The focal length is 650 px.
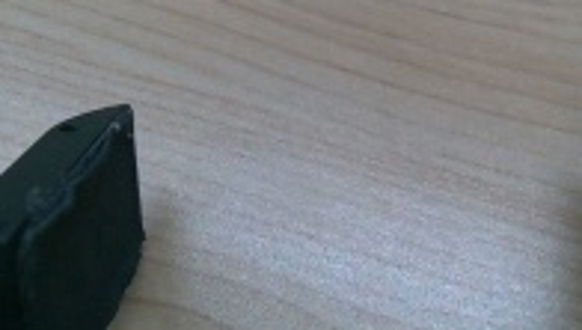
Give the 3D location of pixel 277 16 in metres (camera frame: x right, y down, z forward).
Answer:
(-0.003, -0.029, 0.125)

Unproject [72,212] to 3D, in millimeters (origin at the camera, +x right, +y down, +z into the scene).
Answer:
(-23, 5, 71)

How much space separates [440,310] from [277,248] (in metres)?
0.028

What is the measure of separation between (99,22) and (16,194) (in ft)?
0.217

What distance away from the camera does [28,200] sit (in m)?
0.068

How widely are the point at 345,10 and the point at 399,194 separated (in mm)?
40

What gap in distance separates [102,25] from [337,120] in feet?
0.165

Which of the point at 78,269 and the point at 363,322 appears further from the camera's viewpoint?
the point at 363,322

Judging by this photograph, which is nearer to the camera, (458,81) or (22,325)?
(22,325)

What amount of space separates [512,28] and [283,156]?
51mm

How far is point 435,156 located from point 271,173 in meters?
0.029

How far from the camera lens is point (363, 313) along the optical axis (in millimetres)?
102

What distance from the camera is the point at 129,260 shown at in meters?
0.098

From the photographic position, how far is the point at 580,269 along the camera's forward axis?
4.07 inches

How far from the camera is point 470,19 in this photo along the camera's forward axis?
0.404ft

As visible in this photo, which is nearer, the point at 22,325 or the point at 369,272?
the point at 22,325

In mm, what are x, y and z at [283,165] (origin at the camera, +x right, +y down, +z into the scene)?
(-1, 0, 113)

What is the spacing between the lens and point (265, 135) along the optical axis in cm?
11.5

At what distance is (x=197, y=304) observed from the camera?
10.4cm

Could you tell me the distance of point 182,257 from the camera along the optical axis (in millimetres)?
107

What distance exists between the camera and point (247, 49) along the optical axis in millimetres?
123
